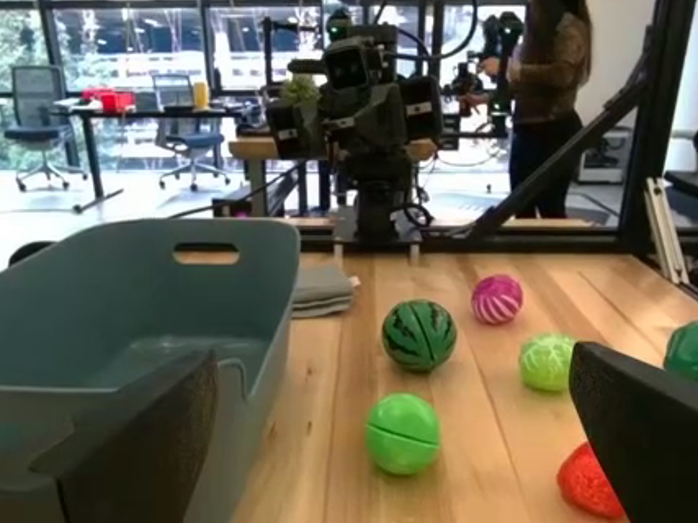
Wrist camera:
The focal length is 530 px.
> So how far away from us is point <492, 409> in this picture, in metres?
0.41
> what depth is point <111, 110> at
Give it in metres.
4.30
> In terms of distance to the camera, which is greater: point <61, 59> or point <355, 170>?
point <61, 59>
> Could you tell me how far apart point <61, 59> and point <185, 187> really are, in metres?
1.43
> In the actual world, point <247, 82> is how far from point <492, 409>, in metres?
4.51
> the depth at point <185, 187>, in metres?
4.57
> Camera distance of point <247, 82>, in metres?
4.50
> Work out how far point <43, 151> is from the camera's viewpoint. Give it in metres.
4.55
